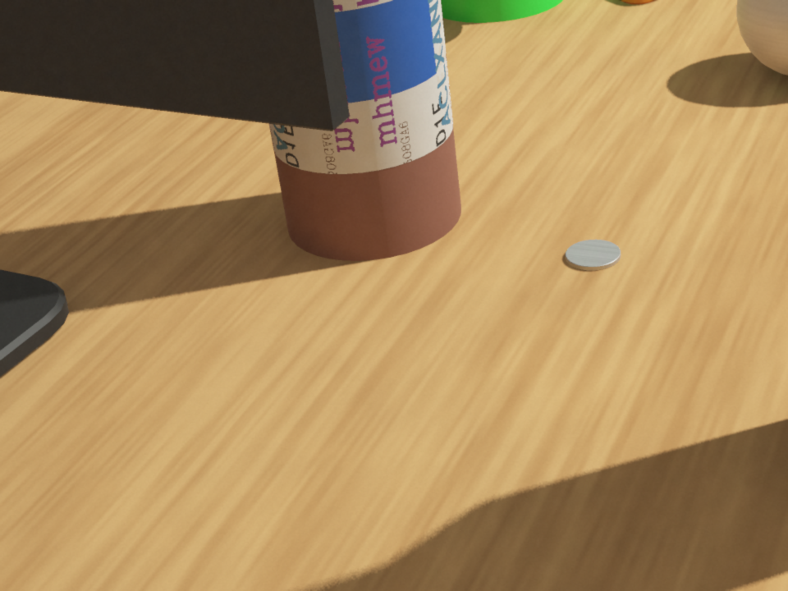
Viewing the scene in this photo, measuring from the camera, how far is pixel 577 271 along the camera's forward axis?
0.533 m

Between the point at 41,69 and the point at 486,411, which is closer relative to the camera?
the point at 41,69

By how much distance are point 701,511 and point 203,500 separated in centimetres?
15.6

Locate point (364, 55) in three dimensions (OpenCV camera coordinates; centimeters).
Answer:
(-1.1, -9.1, 51.4)

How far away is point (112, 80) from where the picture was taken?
1.175 feet

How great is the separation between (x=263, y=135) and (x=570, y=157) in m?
0.159

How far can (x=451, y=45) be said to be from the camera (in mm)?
757

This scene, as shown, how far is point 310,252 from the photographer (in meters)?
0.570

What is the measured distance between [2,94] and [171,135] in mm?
138

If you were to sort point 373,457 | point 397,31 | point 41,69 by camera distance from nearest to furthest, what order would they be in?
1. point 41,69
2. point 373,457
3. point 397,31

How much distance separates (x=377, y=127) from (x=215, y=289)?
9.4 centimetres

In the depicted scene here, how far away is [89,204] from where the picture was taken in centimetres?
63.6

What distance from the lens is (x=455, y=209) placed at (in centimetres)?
57.4

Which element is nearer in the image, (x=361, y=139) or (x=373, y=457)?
(x=373, y=457)

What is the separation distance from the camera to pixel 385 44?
0.515m

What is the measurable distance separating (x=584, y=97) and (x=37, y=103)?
303 mm

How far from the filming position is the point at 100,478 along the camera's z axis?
17.86 inches

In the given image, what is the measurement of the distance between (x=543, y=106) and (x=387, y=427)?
26.4cm

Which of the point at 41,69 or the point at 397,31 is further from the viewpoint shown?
the point at 397,31

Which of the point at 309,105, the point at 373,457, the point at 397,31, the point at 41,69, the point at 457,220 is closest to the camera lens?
the point at 309,105

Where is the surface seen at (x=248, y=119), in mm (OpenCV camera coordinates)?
(-37, -44, 342)

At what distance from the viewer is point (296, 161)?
0.547 meters

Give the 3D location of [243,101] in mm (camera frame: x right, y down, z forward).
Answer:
(-38, -48, 340)
